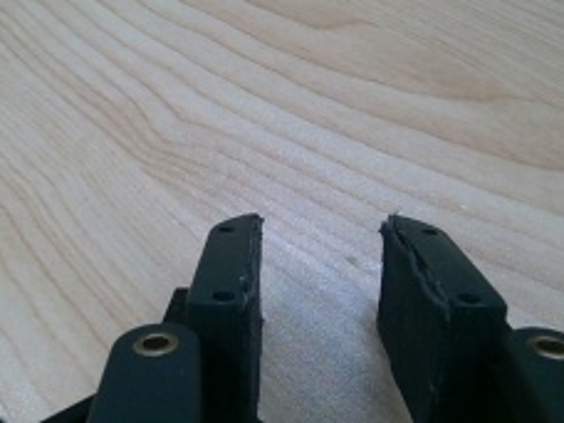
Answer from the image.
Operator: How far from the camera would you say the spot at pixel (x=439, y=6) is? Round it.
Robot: I'd estimate 17 centimeters.
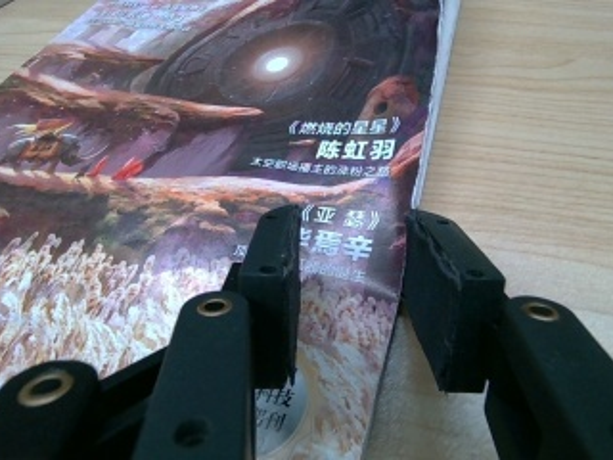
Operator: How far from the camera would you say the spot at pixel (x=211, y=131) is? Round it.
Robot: I'd estimate 14 centimeters.
